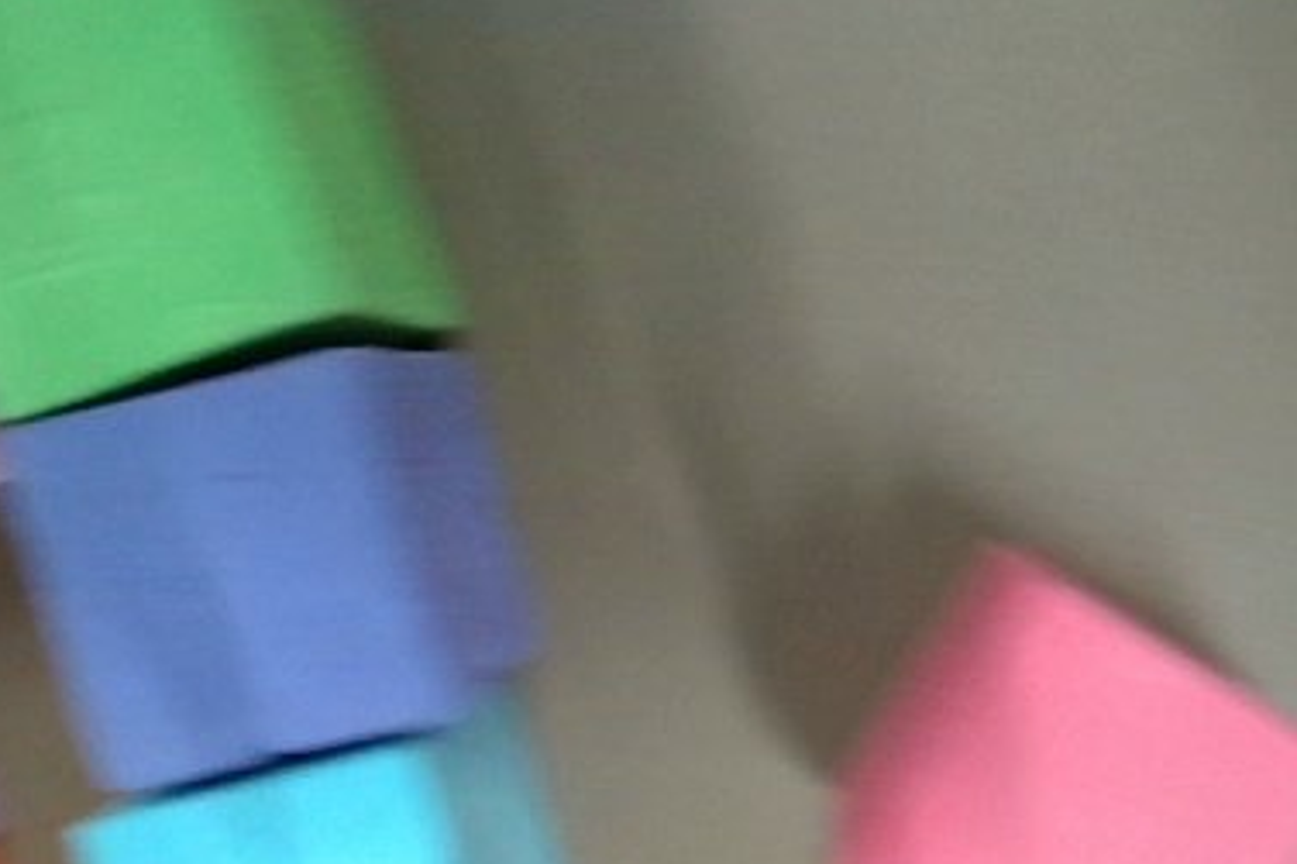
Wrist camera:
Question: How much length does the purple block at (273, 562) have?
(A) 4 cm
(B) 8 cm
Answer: (B)

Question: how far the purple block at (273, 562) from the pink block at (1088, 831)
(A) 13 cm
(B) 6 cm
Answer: (A)

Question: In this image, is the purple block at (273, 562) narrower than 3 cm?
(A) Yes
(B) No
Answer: (B)

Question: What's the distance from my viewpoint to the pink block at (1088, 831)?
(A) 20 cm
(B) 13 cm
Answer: (A)

